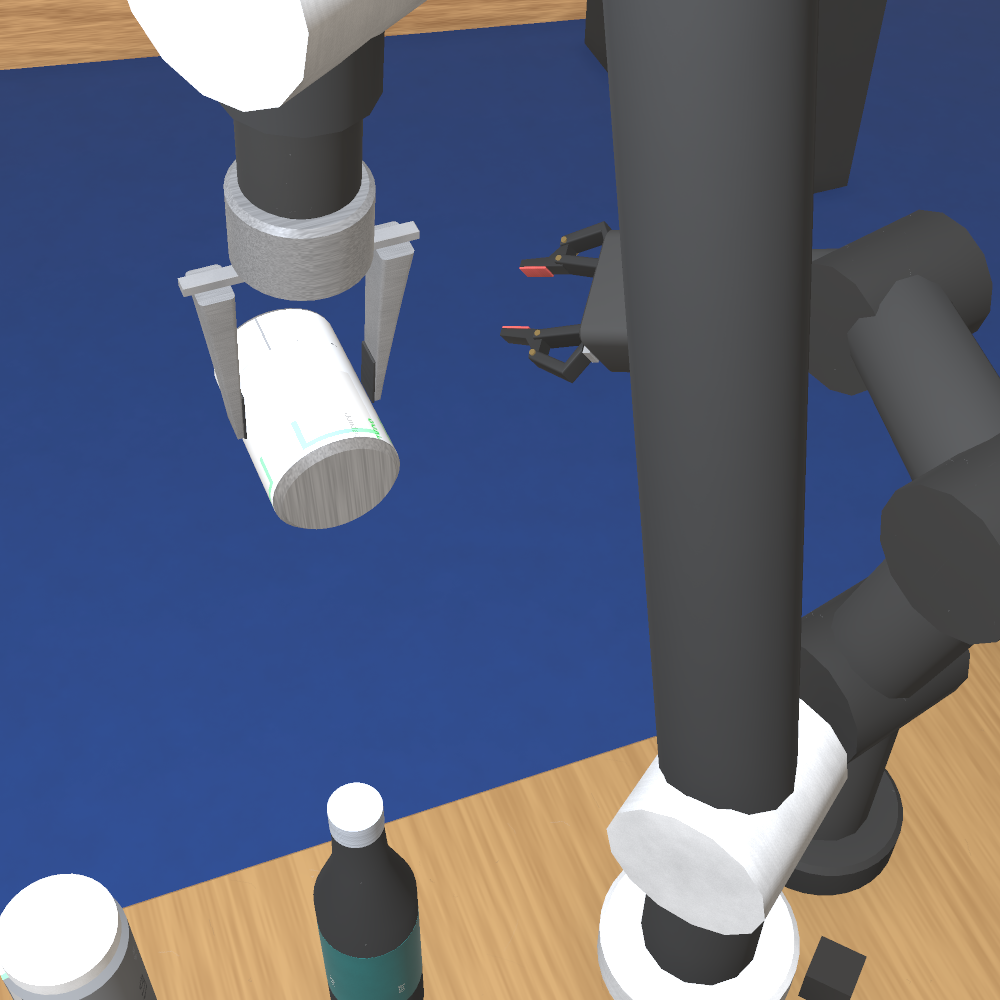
Input: Estimate how far from the lens the cube near <832, 972> is.
A: 21.7 in
B: 37.2 in
Output: B
Input: please estimate depth for the bottle near <367, 905>
A: 59.1 in
B: 10.0 in
C: 18.1 in
D: 32.7 in
Output: D
Input: What distance separates the spot at <359, 478> from the camera?
A: 32.1 in
B: 18.3 in
Output: A
Input: From this vantage point, how far off is the can near <310, 422>?
A: 31.3 in
B: 15.9 in
Output: A
Input: I want to know how far the jar near <70, 944> is from the camera.
A: 70.9 in
B: 14.9 in
C: 6.8 in
D: 32.5 in
Output: D
